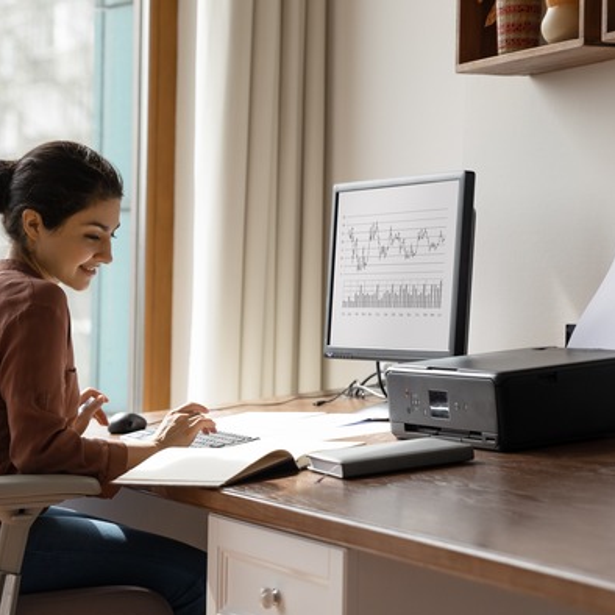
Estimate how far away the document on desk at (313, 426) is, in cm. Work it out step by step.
Opposite edges: (218, 425), (390, 425)
Real size ≈ 30.3 cm
Size in the image = 390 − 218 = 172 px
Focal length ≈ 1200 px
Depth = focal length × real size ÷ size in the image = 1200 × 30.3 ÷ 172 = 211.4 cm
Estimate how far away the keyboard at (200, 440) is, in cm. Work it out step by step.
Opposite edges: (123, 435), (254, 441)
Real size ≈ 21.0 cm
Size in the image = √((254 − 123)² + (441 − 435)²) = 131 px
Depth = focal length × real size ÷ size in the image = 1200 × 21.0 ÷ 131 = 192.4 cm
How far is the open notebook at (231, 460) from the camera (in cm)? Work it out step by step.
Opposite edges: (142, 462), (347, 445)
Real size ≈ 27.4 cm
Size in the image = √((347 − 142)² + (462 − 445)²) = 206 px
Depth = focal length × real size ÷ size in the image = 1200 × 27.4 ÷ 206 = 159.6 cm
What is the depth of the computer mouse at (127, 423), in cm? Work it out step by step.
Opposite edges: (107, 428), (146, 419)
Real size ≈ 7.1 cm
Size in the image = √((146 − 107)² + (428 − 419)²) = 40 px
Depth = focal length × real size ÷ size in the image = 1200 × 7.1 ÷ 40 = 213.0 cm
